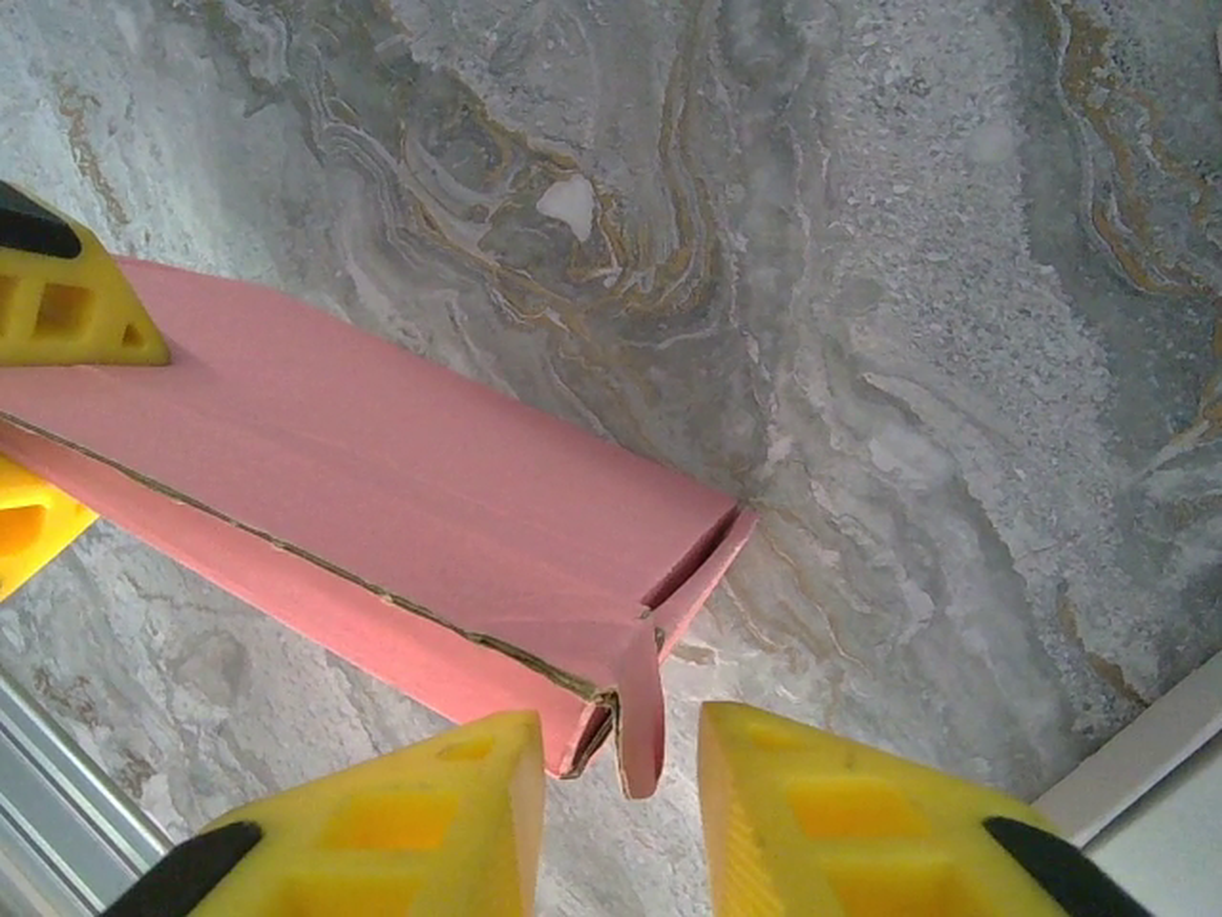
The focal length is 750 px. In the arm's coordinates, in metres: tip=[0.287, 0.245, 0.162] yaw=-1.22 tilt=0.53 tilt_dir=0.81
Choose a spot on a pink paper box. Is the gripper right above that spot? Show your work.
Pink paper box: pixel (482, 553)
Going straight down, the gripper lands at: (637, 721)
Gap right in the picture ≈ -0.027 m
Gap up in the picture ≈ 0.022 m
Picture right, in the arm's axes = (cos(yaw), sin(yaw)) = (cos(-1.22), sin(-1.22)) = (0.344, -0.939)
Picture up, in the arm's axes = (-sin(yaw), cos(yaw)) = (0.939, 0.344)
Move = gap right × picture right + gap up × picture up = -0.027 × (0.344, -0.939) + 0.022 × (0.939, 0.344) = (0.011, 0.033) m
Target = tip + move = (0.287, 0.245) + (0.011, 0.033) = (0.298, 0.278) m
Length of the move = √(0.011² + 0.033²) = 0.035 m
Lined up (within 0.02 m)? 0.035 ≥ 0.02, so no
